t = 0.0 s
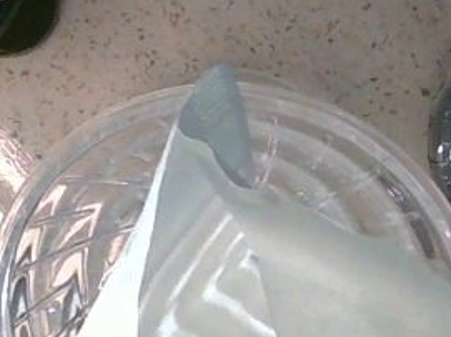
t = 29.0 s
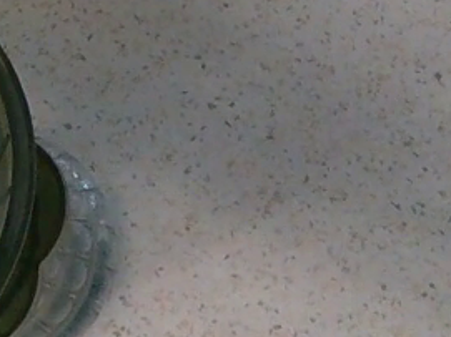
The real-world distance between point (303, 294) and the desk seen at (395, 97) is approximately 4.1 inches.
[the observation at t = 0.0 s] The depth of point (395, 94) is 12.0 inches.
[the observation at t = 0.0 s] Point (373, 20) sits 11.8 inches from the camera.
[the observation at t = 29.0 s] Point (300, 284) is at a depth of 12.0 inches.
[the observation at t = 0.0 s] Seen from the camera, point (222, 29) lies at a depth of 11.8 inches.
